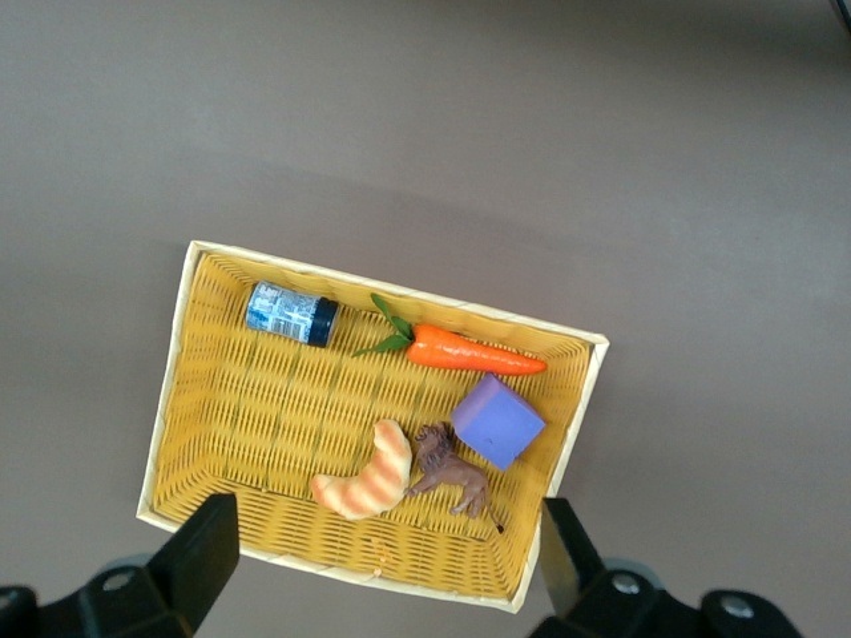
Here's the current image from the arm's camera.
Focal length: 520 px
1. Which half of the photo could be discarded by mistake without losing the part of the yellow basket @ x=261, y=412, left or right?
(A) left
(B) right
(B)
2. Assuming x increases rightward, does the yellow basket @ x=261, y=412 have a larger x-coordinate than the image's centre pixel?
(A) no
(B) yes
(A)
